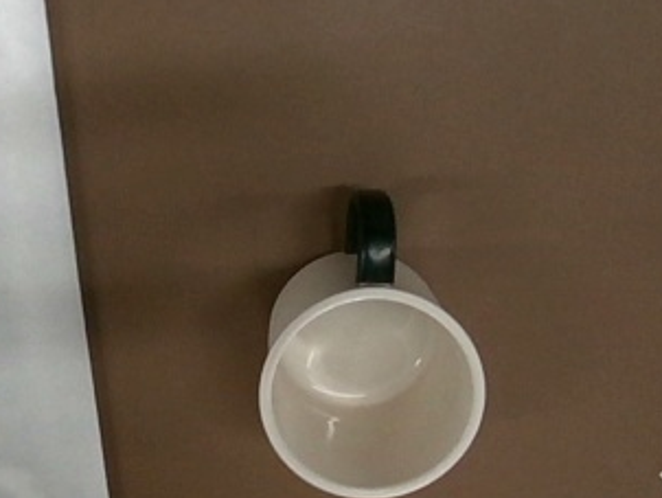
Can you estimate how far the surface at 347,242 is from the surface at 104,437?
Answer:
0.170m
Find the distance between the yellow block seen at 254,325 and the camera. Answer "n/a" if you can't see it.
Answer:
n/a
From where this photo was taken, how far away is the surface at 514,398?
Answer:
0.460m
